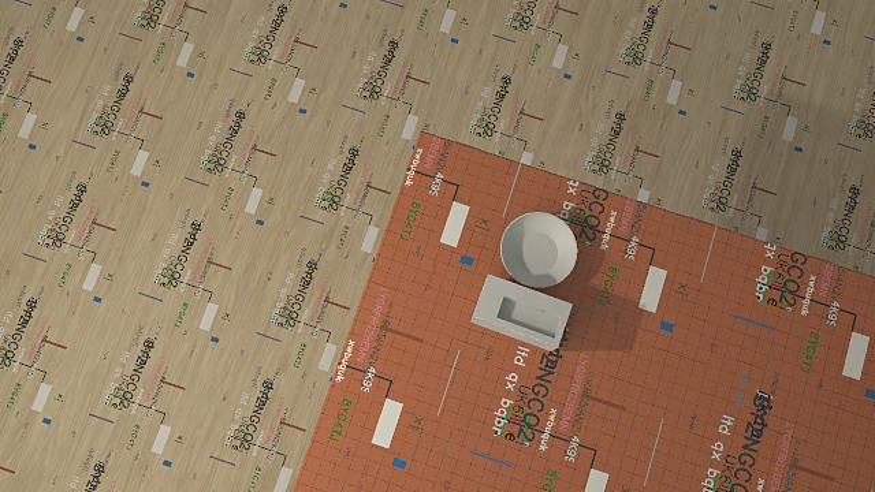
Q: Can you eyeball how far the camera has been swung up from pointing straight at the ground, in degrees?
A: about 11°
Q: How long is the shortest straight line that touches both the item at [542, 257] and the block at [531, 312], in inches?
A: about 0.4 inches
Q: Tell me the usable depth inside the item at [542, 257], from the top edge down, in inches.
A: about 0.9 inches
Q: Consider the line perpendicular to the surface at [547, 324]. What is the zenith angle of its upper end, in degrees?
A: about 0°
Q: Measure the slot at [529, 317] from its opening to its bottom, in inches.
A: about 0.6 inches
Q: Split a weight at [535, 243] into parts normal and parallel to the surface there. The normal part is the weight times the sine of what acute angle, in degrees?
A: about 90°
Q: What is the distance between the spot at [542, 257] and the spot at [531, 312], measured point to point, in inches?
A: about 4.0 inches
